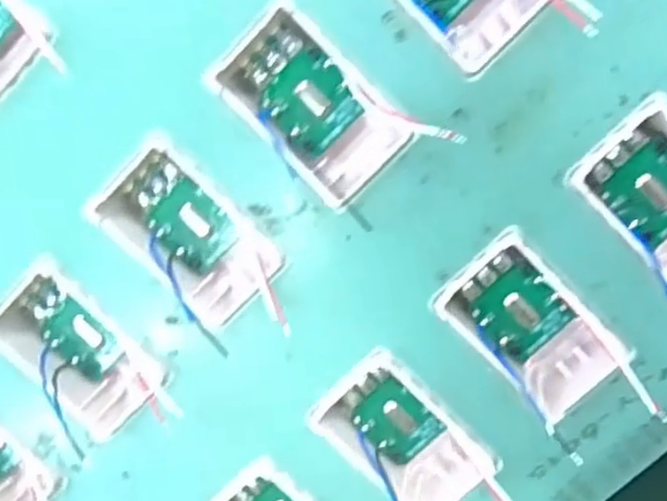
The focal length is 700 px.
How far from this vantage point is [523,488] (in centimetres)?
13.3

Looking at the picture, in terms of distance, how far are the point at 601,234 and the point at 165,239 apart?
0.080 metres

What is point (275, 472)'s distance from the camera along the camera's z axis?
13.8cm

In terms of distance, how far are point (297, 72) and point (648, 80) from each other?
60mm

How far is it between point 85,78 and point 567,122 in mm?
83

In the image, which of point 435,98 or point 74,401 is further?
point 74,401

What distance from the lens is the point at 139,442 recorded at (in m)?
0.140

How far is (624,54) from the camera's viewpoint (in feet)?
0.366

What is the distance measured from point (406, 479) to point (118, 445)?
0.186ft

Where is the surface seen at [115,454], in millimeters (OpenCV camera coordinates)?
(-42, 39, 141)

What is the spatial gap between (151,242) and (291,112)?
36 millimetres

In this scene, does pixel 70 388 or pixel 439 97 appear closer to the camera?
pixel 439 97

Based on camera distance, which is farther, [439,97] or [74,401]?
[74,401]

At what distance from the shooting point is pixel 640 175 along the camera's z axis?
0.406 feet

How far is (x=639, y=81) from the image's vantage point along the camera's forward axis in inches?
4.42

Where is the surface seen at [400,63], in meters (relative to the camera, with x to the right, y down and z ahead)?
(0.011, -0.031, 0.116)

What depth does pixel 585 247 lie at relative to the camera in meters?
0.121

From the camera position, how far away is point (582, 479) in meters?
0.130

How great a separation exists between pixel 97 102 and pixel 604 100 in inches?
3.41

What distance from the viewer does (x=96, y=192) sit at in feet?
0.416

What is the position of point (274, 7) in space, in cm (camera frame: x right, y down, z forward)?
(-1.0, -4.0, 11.5)
